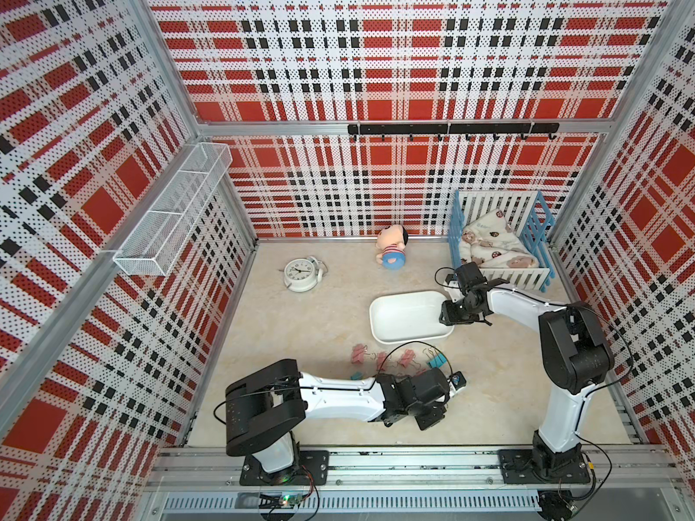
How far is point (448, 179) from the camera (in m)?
1.097
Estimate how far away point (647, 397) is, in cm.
83.1
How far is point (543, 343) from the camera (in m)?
0.546
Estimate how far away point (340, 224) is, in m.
1.259
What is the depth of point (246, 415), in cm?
44.8
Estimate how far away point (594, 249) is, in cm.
104.3
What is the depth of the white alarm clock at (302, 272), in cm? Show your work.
Real span ≈ 12.6 cm
Edges: (290, 260), (315, 285)
Apparent span = √((315 − 290)² + (285 − 260)²) = 35 px
Focal length ≈ 320 px
Depth = focal length × real span / apparent span = 320 × 12.6 / 35 = 115.2 cm
